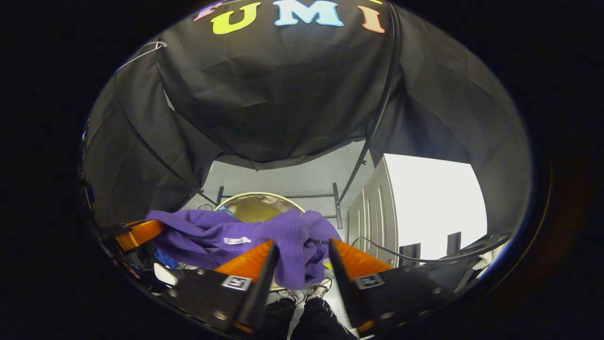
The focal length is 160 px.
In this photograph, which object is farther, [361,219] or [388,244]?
[361,219]

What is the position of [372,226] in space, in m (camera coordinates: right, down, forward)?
(0.246, 0.213, 0.464)

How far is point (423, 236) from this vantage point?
0.28 m

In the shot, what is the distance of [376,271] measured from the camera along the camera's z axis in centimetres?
7.0

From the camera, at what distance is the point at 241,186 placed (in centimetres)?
102.0

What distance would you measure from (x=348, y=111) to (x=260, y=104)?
22.96 inches

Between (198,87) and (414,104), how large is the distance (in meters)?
1.34

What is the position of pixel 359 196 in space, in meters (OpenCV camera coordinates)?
(0.278, 0.126, 0.701)

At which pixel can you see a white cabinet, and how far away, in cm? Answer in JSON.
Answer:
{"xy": [425, 207], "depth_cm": 32.3}

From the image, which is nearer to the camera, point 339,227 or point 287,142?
point 339,227

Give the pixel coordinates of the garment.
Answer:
(208, 233)

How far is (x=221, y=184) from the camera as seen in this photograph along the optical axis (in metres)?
1.03

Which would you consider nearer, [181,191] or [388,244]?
[388,244]

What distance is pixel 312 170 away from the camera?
1089 mm

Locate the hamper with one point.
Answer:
(257,194)

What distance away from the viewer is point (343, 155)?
3.803 feet

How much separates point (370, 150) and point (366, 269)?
126.0cm

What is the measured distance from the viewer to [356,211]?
2.356 feet

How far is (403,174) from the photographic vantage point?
1.280 ft

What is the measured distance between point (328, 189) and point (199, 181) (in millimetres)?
977
